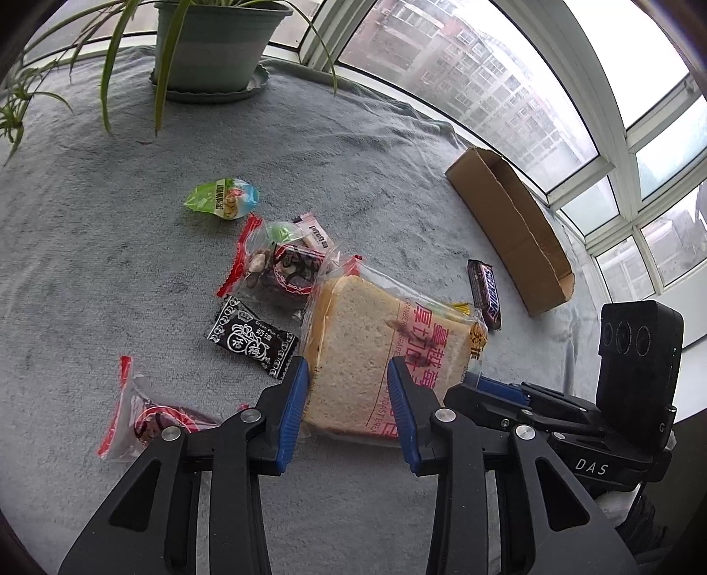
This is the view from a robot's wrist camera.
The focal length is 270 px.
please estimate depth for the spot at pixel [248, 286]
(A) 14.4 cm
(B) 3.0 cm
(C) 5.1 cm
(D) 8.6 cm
A
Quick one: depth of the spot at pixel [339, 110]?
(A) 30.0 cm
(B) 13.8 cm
A
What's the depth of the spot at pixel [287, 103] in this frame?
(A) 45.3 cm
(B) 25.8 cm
B
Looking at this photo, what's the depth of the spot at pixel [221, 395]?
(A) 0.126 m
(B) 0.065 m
A
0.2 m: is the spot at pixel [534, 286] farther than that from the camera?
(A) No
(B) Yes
B
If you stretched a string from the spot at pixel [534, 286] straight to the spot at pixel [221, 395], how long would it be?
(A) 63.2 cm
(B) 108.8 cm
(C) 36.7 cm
C
